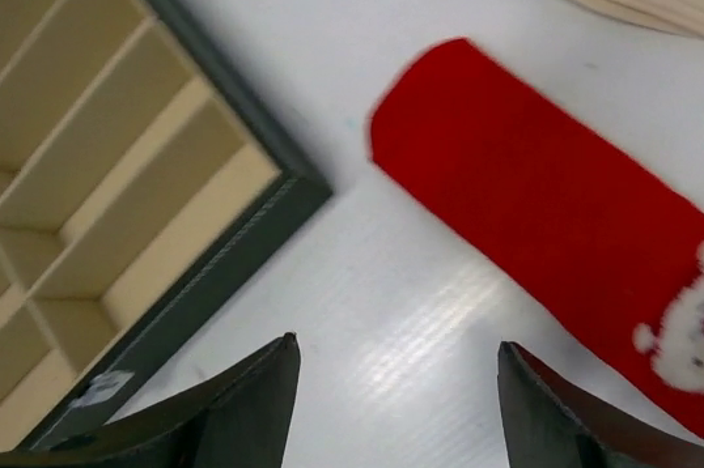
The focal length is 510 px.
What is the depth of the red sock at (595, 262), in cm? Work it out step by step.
True size: about 7.8 cm
Opposite edges: (557, 317), (655, 178)
Size in pixels = sqrt((655 - 557)^2 + (317 - 178)^2) = 170 px
Distance from the camera = focal length * true size / size in pixels = 510 * 7.8 / 170 = 23.4 cm
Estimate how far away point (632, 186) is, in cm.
23.7
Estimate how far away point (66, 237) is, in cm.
33.7
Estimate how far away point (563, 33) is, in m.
0.253
